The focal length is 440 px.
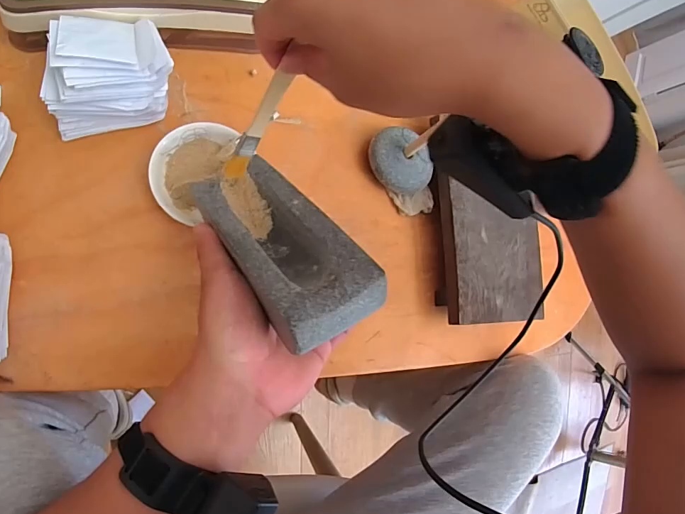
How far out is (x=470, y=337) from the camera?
0.49m

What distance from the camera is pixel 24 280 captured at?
0.28m

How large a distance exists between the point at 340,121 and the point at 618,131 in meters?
0.32

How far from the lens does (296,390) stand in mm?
263

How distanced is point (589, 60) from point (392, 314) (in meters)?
0.38

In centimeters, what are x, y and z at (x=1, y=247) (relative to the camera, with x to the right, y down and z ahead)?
(-25.2, -1.6, 25.3)

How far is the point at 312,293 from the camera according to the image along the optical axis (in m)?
0.23

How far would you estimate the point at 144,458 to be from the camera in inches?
8.12

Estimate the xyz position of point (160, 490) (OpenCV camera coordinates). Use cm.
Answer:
(-9.9, 13.0, 20.1)

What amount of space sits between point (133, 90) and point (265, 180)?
0.14 m

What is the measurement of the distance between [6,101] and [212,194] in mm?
240

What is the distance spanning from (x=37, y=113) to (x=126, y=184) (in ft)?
0.39

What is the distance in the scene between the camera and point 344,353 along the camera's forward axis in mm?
411

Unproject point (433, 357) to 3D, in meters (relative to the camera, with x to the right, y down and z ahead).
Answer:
(0.101, 0.106, 0.459)

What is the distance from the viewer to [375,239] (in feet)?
1.47

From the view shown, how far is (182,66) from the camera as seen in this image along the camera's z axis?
382 millimetres

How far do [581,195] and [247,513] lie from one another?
0.22m

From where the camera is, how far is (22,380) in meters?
0.28

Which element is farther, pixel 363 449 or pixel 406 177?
pixel 363 449
